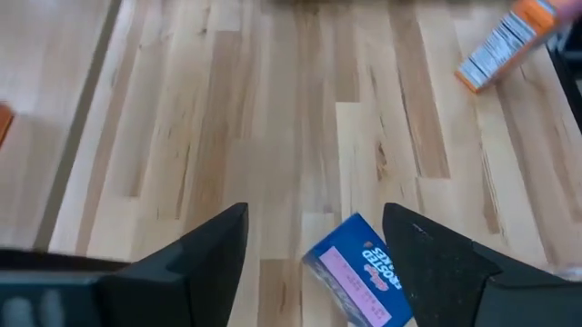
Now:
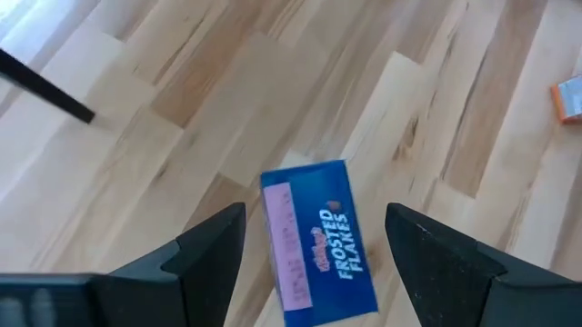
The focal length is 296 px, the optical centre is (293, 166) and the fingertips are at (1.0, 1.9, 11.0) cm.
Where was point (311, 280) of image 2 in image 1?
[381, 300]
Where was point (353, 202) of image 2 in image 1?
[377, 235]
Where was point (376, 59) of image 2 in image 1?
[327, 115]
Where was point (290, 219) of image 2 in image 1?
[347, 268]
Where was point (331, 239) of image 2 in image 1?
[379, 267]
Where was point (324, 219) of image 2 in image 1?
[367, 257]
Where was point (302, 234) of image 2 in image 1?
[359, 274]
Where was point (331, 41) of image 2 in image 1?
[289, 117]
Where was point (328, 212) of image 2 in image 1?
[367, 251]
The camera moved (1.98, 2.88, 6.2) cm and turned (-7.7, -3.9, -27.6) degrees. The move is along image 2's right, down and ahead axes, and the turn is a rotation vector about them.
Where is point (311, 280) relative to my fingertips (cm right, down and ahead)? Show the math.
Same point in image 1: (381, 300)
Lens distortion: small
Without the rotation = (381, 300) rotated by (7.7, 3.9, 27.6) degrees = (336, 286)
Shift in x = 336 − 311 = 25 px
Pixels from centre = 336 − 293 = 43 px
Depth = (focal length × move right − pixels from centre × move ahead) / shift = (296 × 1.98 − 43 × 6.2) / 25 = (586.08 − 266.6) / 25 = 319.48 / 25 = 12.8 cm
Right of the camera = (x − centre x) × depth / focal length = (311 − 293) × 12.8 / 296 = 0.8 cm
Down from the camera = (y − centre y) × depth / focal length = (280 − 166) × 12.8 / 296 = 4.9 cm
From the fingertips = (right, down, depth) − fingertips = (0.8, 4.9, 12.8) − (1.0, 1.9, 11.0) = (-0.2, 3.0, 1.8) cm
Between the fingers? no
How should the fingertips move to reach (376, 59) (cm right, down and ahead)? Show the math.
Same point in image 1: (327, 115)
Lens distortion: small
Without the rotation = (327, 115) rotated by (7.7, 3.9, 27.6) degrees = (378, 101)
Shift in y = 101 − 59 = 42 px
Pixels from centre = 101 − 166 = -65 px
Depth = (focal length × move down − pixels from centre × move ahead) / shift = (296 × 2.88 − (-65) × 6.2) / 42 = (852.48 − (-403)) / 42 = 1255.48 / 42 = 29.9 cm
Right of the camera = (x − centre x) × depth / focal length = (376 − 293) × 29.9 / 296 = 8.4 cm
Down from the camera = (y − centre y) × depth / focal length = (59 − 166) × 29.9 / 296 = -10.8 cm
From the fingertips = (right, down, depth) − fingertips = (8.4, -10.8, 29.9) − (1.0, 1.9, 11.0) = (7.4, -12.7, 18.9) cm
Between the fingers? no
